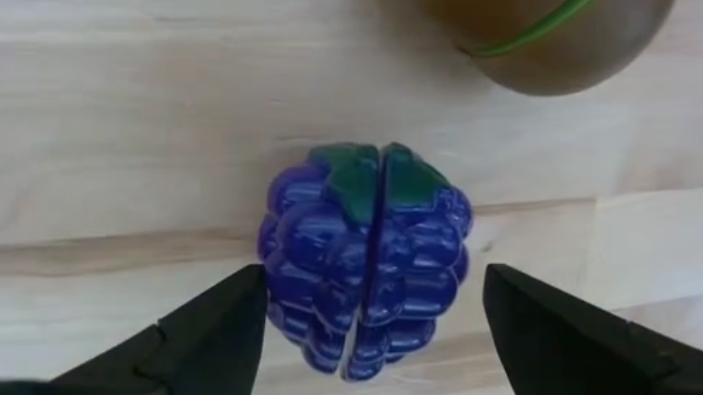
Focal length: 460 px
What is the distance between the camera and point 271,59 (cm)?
Around 11.6 cm.
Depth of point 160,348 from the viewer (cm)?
Around 6.4 cm.
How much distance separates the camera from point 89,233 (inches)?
Around 4.5 in.
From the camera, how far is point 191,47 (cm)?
Around 10.9 cm.
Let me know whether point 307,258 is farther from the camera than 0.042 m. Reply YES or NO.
YES.
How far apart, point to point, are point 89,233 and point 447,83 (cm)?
Around 10.3 cm.
